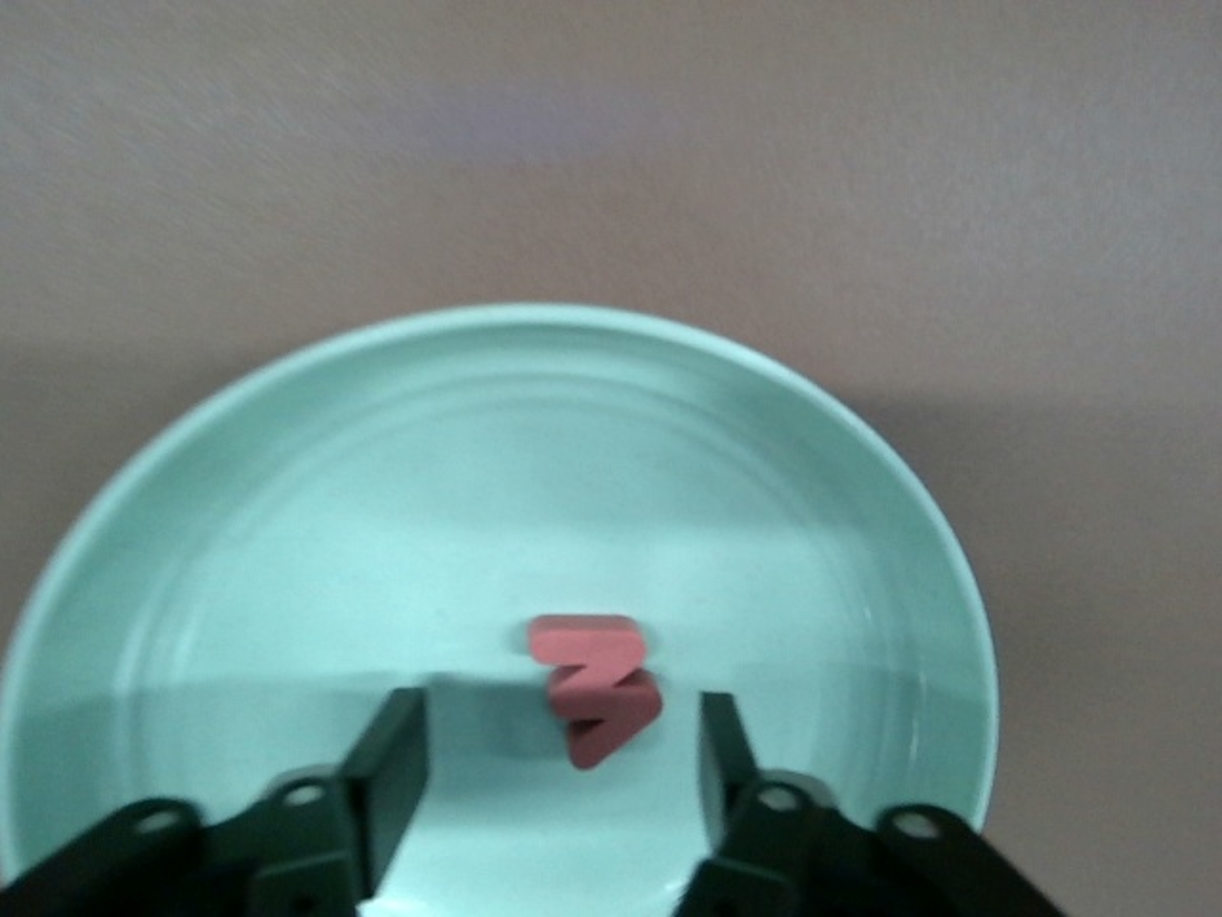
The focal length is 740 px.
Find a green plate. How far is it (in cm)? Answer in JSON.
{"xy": [839, 497], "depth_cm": 15.6}
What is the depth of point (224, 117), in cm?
14.0
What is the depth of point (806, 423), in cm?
14.8
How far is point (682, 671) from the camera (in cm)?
16.9
